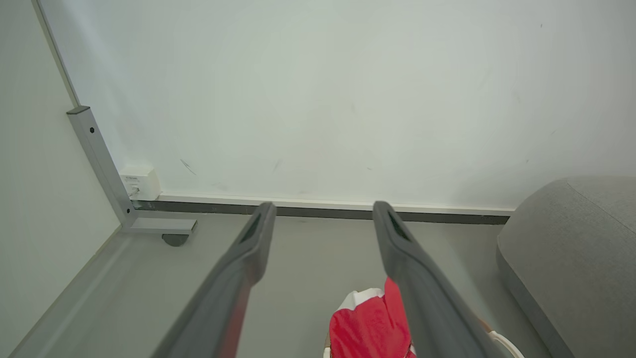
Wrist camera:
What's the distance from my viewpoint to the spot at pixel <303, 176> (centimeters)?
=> I'd say 74.5 cm.
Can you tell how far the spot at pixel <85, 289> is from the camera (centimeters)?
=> Close to 54.5 cm.
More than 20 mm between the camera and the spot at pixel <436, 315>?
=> Yep
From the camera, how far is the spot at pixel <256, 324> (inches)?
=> Depth: 20.8 in.
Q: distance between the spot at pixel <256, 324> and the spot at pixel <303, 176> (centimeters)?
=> Looks like 41.2 cm.
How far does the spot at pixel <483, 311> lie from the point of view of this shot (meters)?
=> Maybe 0.585 m.
